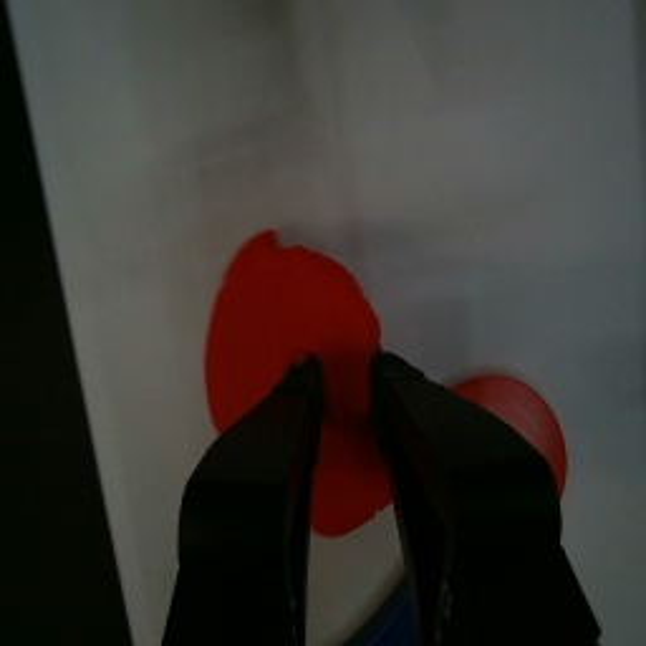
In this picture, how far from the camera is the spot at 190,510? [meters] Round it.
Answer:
around 0.07 meters
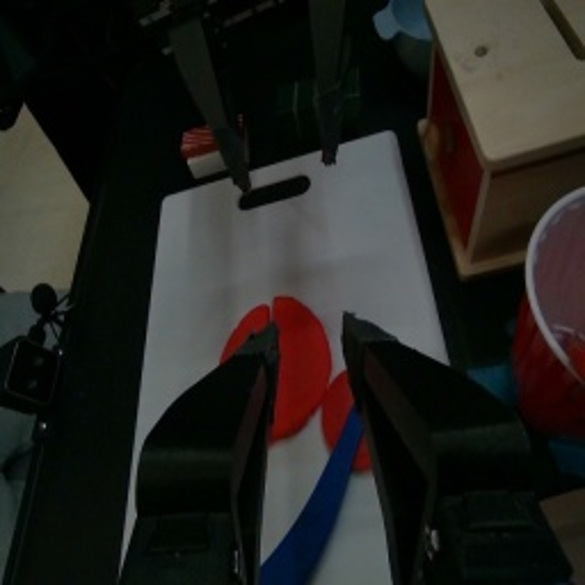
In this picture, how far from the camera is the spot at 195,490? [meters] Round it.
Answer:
around 0.07 meters
